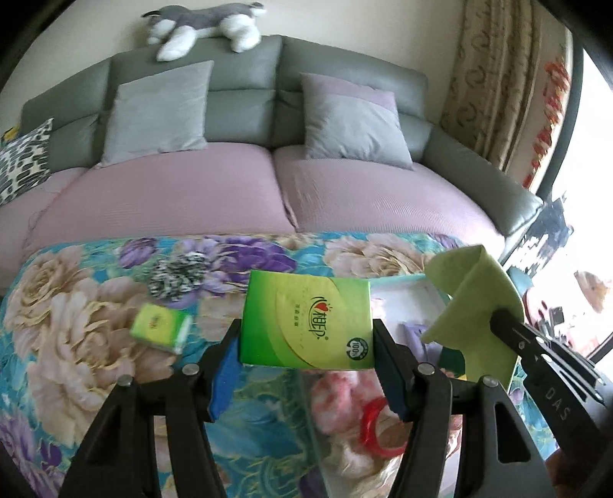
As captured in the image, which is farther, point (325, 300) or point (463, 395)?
point (325, 300)

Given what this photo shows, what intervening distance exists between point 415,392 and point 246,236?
0.36m

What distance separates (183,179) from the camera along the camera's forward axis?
18.91 inches

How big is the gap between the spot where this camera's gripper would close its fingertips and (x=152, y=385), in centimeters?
8.7

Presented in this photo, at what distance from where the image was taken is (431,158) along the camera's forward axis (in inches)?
36.51

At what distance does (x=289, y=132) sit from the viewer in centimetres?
80.6

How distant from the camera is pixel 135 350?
0.20 meters

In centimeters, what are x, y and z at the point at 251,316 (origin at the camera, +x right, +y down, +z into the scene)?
(-2.5, 2.5, 10.6)

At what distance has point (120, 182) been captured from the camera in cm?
44.1

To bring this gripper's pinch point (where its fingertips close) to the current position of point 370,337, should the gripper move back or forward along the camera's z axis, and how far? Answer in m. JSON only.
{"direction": "back", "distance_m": 0.025}

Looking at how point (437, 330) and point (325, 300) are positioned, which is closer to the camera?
point (325, 300)

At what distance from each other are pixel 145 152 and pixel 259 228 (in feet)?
1.71

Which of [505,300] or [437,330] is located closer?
[505,300]

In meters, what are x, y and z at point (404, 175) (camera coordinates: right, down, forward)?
(0.329, -0.292, 0.694)

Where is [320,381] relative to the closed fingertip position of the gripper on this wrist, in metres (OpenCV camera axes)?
(0.013, 0.066, 0.053)

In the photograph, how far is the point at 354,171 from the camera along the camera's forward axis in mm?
645

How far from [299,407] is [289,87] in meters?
1.02

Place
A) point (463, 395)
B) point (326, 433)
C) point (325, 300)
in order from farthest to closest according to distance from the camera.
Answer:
point (326, 433)
point (325, 300)
point (463, 395)

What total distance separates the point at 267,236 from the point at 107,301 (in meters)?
0.28

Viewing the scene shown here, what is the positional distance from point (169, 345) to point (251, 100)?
2.882 feet

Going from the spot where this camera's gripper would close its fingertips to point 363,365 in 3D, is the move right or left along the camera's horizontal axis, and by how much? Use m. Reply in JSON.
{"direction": "right", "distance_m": 0.027}

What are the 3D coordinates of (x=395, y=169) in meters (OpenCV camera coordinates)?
(0.306, -0.322, 0.715)

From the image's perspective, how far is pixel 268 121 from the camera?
30.77 inches

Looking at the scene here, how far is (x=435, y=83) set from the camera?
1.01 meters

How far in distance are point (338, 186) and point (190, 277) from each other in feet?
1.40

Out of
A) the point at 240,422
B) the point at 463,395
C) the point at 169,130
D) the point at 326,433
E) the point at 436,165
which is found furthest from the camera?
the point at 436,165

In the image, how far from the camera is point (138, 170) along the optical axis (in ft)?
1.59
